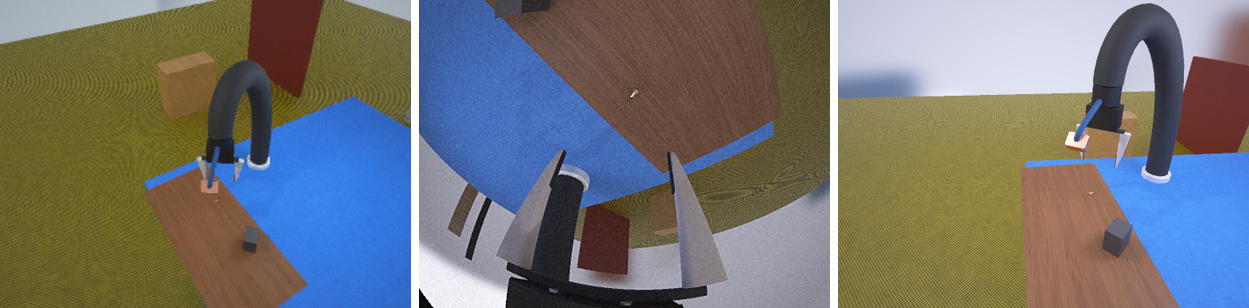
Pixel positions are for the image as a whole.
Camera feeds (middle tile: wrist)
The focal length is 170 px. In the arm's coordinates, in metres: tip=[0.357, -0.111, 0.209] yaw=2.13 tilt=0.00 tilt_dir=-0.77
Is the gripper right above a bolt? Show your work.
Bolt: pixel (632, 94)
Going straight down, the gripper lands at: (625, 91)
Offset right in the picture ≈ 0.010 m
Offset up in the picture ≈ -0.001 m
Picture right, in the arm's axes = (cos(yaw), sin(yaw)) = (cos(2.13), sin(2.13)) = (-0.531, 0.848)
Picture up, in the arm's axes = (-sin(yaw), cos(yaw)) = (-0.848, -0.531)
Move = offset right × picture right + offset up × picture up = 0.010 × (-0.531, 0.848) + (-0.001) × (-0.848, -0.531) = (-0.004, 0.009) m
Goal = tip + move = (0.357, -0.111) + (-0.004, 0.009) = (0.353, -0.102) m
Length of the move = √((-0.004)² + 0.009²) = 0.010 m
Lined up (within 0.02 m)? 0.010 < 0.02, so yes
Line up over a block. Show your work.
Block: pixel (527, 0)
Going straight down, the gripper lands at: (625, 91)
Offset right in the picture ≈ -0.089 m
Offset up in the picture ≈ 0.137 m
Picture right, in the arm's axes = (cos(yaw), sin(yaw)) = (cos(2.13), sin(2.13)) = (-0.531, 0.848)
Picture up, in the arm's axes = (-sin(yaw), cos(yaw)) = (-0.848, -0.531)
Move = offset right × picture right + offset up × picture up = -0.089 × (-0.531, 0.848) + 0.137 × (-0.848, -0.531) = (-0.069, -0.148) m
Goal = tip + move = (0.357, -0.111) + (-0.069, -0.148) = (0.288, -0.259) m
Length of the move = √((-0.069)² + (-0.148)²) = 0.163 m
Lined up to begin with (within 0.02 m)? 0.163 ≥ 0.02, so no
